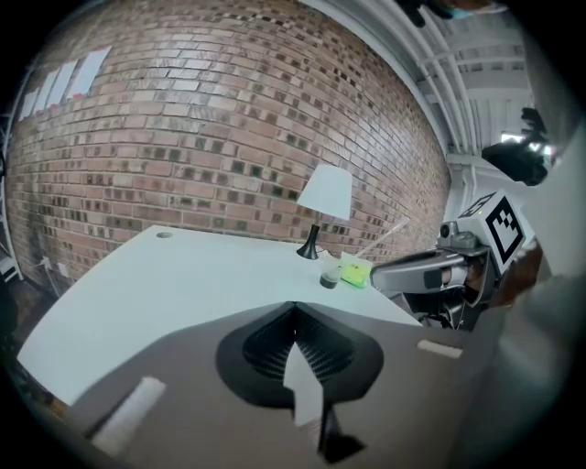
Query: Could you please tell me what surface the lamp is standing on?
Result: A white tabletop
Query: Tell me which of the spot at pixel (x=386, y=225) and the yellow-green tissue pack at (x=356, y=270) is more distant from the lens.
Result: spot at pixel (x=386, y=225)
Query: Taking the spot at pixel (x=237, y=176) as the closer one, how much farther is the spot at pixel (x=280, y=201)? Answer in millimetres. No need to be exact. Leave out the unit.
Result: 105
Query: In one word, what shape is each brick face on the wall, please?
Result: Rectangular
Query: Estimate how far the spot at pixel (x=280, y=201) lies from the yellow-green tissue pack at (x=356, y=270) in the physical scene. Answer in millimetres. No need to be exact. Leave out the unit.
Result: 429
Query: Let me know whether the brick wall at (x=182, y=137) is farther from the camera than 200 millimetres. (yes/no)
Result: Yes
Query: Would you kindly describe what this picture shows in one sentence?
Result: A wide-angle view shows a white table against a brick wall, with a lamp, a small dark-based object and a bright yellow-green item on it, a dark gripper in the foreground and robotic equipment on the right.
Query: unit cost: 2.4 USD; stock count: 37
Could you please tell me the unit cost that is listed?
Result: The unit cost is 2.4 USD.
